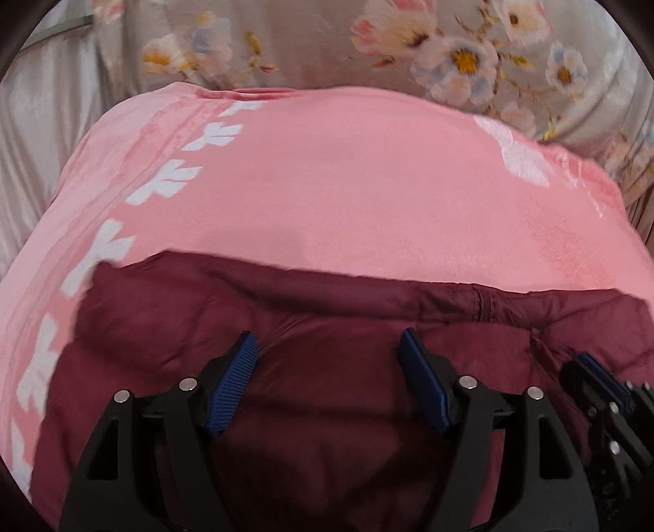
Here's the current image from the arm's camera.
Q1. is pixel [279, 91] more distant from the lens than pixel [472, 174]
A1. Yes

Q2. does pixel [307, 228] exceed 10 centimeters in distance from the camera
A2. Yes

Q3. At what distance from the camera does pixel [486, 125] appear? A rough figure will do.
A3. About 44 centimeters

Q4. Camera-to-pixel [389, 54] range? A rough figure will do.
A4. About 39 centimeters

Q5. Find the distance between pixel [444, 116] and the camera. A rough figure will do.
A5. About 43 centimeters

